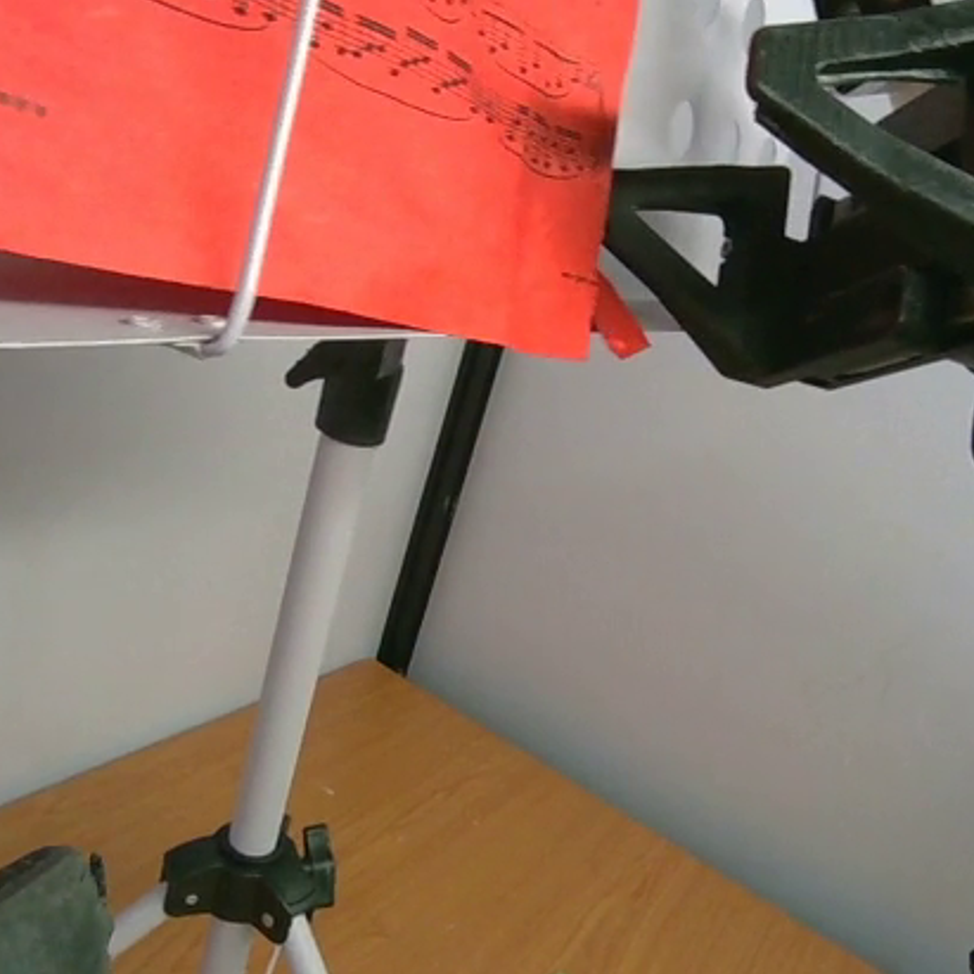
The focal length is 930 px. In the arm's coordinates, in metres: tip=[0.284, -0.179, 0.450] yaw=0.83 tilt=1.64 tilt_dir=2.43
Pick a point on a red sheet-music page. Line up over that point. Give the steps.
Red sheet-music page: at (84, 129)
Spot straight below the gripper: below the picture
Gap right in the picture ≈ -0.085 m
Gap up in the picture ≈ 0.066 m
Picture right, in the arm's axes = (cos(yaw), sin(yaw)) = (cos(0.83), sin(0.83)) = (0.675, 0.738)
Picture up, in the arm's axes = (-sin(yaw), cos(yaw)) = (-0.738, 0.675)
Move = gap right * picture right + gap up * picture up = -0.085 * (0.675, 0.738) + 0.066 * (-0.738, 0.675) = (-0.106, -0.018) m
Target = tip + move = (0.284, -0.179) + (-0.106, -0.018) = (0.178, -0.197) m
Distance to move = sqrt((-0.106)^2 + (-0.018)^2) = 0.108 m
Already lined up (within 0.02 m)? 0.108 >= 0.02, so no
